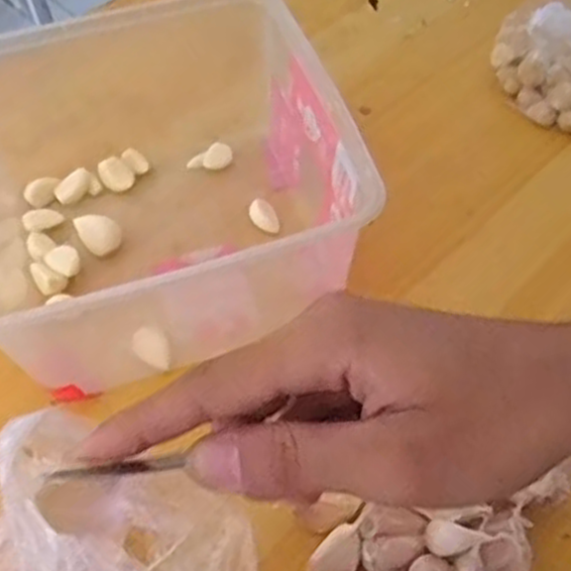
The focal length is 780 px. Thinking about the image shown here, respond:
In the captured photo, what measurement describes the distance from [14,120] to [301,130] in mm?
236

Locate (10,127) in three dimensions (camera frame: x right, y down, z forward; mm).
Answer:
(-192, -112, 559)

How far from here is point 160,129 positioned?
1.710ft

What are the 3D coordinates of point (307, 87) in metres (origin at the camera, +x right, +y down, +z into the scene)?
(0.012, -0.107, 0.416)

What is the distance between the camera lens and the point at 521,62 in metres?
0.508

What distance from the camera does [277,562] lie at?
1.176 feet

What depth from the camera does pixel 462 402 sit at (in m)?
0.232

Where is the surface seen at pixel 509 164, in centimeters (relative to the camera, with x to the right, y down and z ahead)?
(14.6, -7.9, 49.7)

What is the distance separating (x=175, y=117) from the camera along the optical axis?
531 millimetres

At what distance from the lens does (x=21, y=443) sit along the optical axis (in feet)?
1.020

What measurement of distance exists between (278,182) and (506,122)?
0.528ft

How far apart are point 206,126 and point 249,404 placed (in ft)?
1.033

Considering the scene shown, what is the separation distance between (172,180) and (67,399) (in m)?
0.153

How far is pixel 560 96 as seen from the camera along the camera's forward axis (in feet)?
1.599

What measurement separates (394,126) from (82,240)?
216mm

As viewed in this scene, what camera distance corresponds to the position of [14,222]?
479 millimetres

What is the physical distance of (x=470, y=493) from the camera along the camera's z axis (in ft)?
0.769

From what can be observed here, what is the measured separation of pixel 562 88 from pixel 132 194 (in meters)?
0.284
